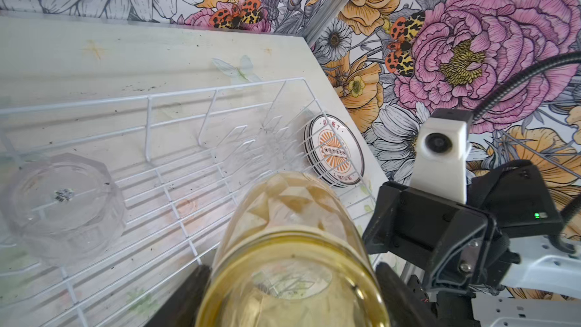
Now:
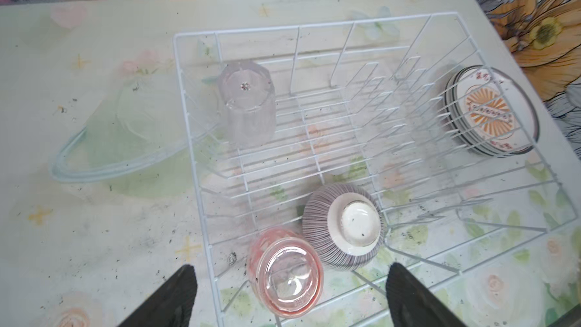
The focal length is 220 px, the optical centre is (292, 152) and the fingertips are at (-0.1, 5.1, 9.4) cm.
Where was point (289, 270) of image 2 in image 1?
out of view
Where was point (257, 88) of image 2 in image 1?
[85, 194]
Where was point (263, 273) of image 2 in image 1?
out of view
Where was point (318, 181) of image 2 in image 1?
[196, 267]
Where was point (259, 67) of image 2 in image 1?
[86, 161]
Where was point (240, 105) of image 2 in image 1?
[53, 227]
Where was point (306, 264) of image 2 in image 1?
out of view
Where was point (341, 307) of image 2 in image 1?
out of view
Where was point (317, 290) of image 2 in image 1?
out of view
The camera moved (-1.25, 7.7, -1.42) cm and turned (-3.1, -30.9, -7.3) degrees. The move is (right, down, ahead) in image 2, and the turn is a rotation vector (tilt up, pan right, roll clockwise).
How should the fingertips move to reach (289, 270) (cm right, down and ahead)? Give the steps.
Match in image 1: out of view, so can't triangulate
Depth by eye ≈ 20.3 cm
Right of the camera ≈ -0.3 cm
Down from the camera ≈ 10.1 cm
From the fingertips = (right, down, depth) - fingertips = (-0.3, 10.1, 20.3) - (-0.1, 5.1, 9.4) = (-0.2, 5.0, 10.9) cm
Between the fingers? no
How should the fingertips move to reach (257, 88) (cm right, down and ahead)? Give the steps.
Match in image 1: (85, 194)
Lens distortion: small, but non-square pixels can throw off triangulation
Depth by eye ≈ 26.1 cm
Right of the camera ≈ -4.2 cm
Down from the camera ≈ -7.1 cm
From the fingertips = (right, down, depth) - fingertips = (-4.2, -7.1, 26.1) - (-0.1, 5.1, 9.4) = (-4.1, -12.2, 16.7) cm
Between the fingers? no
